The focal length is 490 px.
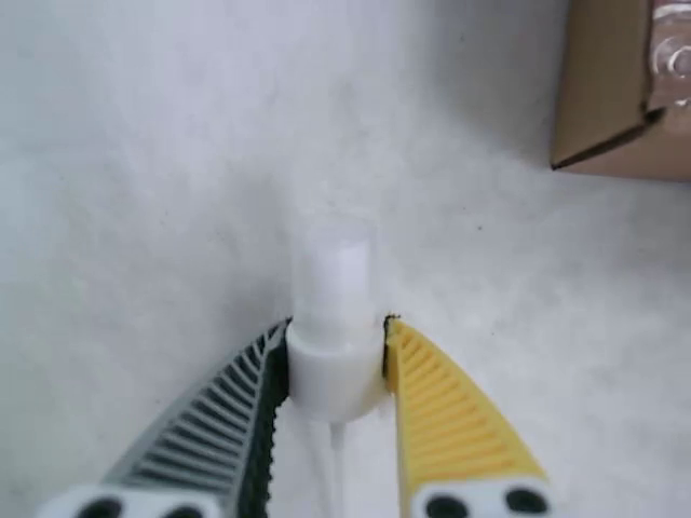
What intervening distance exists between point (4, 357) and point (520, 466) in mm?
178

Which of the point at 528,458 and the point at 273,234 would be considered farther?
the point at 273,234

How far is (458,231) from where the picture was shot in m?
0.159

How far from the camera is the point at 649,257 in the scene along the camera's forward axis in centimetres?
15.4

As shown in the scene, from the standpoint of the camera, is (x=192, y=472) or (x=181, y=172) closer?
(x=192, y=472)

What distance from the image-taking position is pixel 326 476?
0.162 metres

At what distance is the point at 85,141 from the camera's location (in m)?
0.175

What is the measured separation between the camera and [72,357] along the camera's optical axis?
0.172 m

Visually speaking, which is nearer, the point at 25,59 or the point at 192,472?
the point at 192,472

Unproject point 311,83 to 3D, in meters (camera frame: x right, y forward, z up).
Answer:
(-0.012, 0.166, 0.061)

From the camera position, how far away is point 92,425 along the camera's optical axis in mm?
168

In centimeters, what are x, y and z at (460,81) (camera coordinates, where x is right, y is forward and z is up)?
(3.8, 16.3, 6.0)

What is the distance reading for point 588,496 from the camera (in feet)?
0.501

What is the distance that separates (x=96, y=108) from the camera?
0.176 meters

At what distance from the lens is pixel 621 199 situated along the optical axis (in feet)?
0.508

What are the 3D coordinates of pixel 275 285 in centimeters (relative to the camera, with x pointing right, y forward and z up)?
(-2.4, 16.4, -0.8)

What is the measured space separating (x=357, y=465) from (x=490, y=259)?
79 mm

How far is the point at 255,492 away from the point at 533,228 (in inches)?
4.60

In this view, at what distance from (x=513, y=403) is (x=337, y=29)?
137 millimetres

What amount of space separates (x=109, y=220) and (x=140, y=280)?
0.080 ft

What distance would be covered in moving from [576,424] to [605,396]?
0.042 feet
